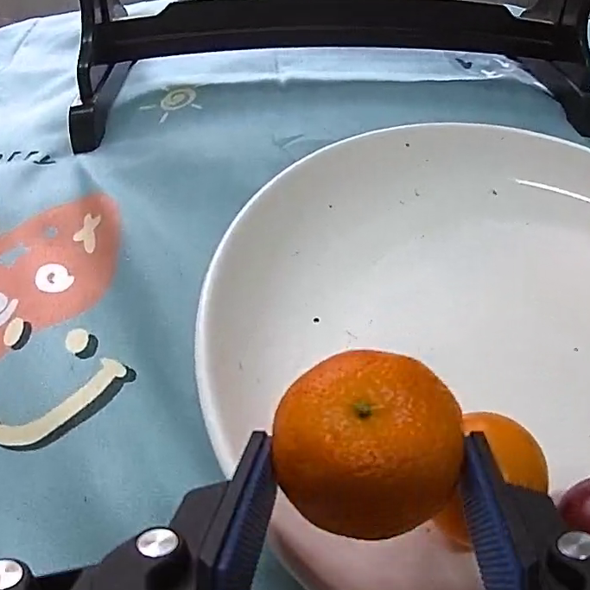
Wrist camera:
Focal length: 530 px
Prompt: Tell me if the big orange seen at column 367, row 428 is wider than 20 millimetres. Yes or no?
Response: Yes.

Prompt: distance the big orange seen at column 367, row 428 and the white oval plate seen at column 478, row 253
Response: 152 millimetres.

